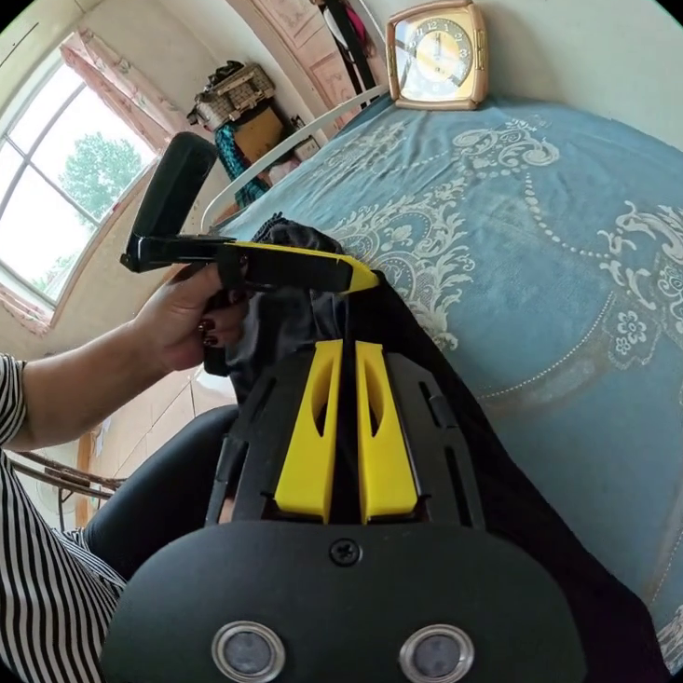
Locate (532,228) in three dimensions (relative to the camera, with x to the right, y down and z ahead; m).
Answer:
(0.261, -0.158, 0.283)

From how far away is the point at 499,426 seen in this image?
0.687 ft

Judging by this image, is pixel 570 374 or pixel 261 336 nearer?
pixel 570 374

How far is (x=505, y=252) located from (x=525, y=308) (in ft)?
0.301

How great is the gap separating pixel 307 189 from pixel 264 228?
25.3cm

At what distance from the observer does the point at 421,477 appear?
0.207ft

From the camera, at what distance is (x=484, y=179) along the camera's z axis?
37.1 centimetres

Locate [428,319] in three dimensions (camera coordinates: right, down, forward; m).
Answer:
(0.103, -0.027, 0.302)

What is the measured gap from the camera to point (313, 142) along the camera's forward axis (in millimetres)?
1870

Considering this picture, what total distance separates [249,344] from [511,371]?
341mm

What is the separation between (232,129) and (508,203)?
236.4 cm

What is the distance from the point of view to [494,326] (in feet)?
0.844

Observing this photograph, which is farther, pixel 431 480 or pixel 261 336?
pixel 261 336

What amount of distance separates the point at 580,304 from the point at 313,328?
1.060 ft

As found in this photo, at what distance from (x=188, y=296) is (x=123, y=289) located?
3633 millimetres

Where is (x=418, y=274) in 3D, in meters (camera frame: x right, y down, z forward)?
(0.105, -0.092, 0.342)

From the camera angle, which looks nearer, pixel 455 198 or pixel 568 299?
pixel 568 299

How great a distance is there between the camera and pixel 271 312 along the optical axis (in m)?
0.393

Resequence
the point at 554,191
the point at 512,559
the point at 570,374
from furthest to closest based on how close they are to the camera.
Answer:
the point at 554,191 > the point at 570,374 > the point at 512,559

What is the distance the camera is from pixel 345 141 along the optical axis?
758 millimetres

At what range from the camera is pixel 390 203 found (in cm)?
45.2

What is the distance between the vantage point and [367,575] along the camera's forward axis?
3.9 cm

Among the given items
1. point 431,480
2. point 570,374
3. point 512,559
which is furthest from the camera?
point 570,374
